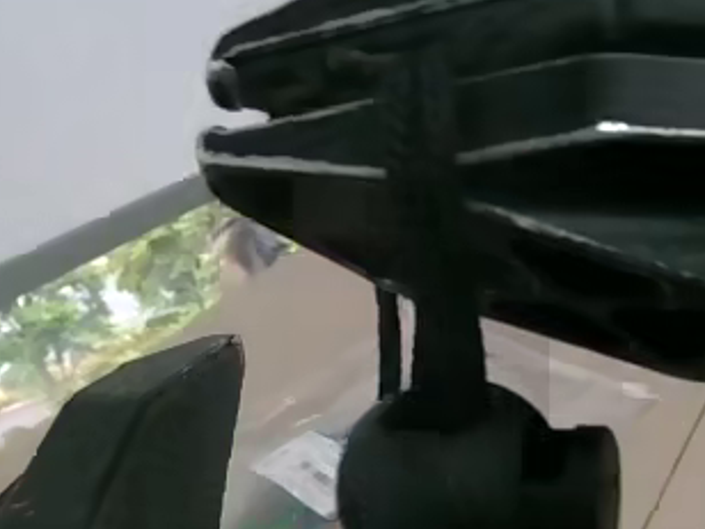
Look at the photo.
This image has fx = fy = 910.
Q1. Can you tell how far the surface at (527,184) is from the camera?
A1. 62 millimetres.

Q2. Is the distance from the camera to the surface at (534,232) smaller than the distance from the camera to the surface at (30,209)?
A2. Yep.

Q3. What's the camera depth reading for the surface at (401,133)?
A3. 65 millimetres.

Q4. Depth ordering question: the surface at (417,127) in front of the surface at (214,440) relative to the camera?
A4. Yep.

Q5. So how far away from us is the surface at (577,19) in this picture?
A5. 65 millimetres.

